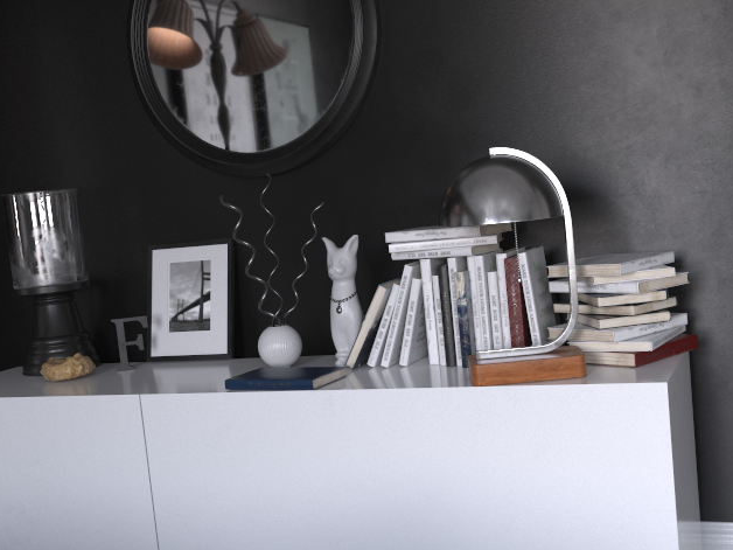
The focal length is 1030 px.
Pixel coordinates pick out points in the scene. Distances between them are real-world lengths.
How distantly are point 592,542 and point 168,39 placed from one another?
215 cm

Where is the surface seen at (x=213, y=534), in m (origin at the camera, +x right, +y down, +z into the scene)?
(-0.44, 0.74, 2.93)

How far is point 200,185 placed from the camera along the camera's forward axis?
3.58 m

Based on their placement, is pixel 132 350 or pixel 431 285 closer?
pixel 431 285

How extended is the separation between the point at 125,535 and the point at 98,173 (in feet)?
4.40

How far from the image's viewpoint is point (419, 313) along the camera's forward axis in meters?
3.01

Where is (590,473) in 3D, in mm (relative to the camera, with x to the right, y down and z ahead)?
(545, 483, 2500)

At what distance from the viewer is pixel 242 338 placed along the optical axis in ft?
11.7

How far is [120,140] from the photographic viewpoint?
3.68m

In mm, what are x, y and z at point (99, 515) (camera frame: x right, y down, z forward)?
(-793, 715, 3074)

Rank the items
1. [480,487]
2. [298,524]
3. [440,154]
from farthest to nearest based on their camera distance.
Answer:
[440,154] > [298,524] > [480,487]

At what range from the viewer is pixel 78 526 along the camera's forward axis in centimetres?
311

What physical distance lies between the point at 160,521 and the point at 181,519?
7 cm

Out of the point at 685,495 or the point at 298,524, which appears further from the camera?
the point at 298,524

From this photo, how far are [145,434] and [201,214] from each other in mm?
907

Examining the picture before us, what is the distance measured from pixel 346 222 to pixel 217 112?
0.58 m

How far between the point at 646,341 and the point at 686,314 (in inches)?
10.8

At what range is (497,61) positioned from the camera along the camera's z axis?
3.14 metres

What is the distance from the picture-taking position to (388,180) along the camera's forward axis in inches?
130

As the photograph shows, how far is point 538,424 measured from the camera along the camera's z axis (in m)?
2.53

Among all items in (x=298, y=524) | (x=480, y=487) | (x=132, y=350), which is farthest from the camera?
(x=132, y=350)

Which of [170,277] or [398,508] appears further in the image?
[170,277]

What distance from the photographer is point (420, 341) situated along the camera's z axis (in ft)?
10.1
